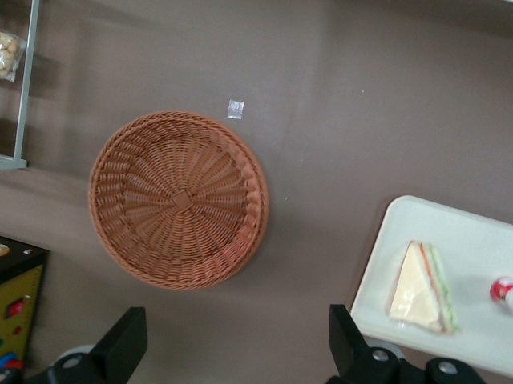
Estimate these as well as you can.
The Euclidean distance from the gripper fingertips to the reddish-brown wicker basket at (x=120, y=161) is 43.2 cm.
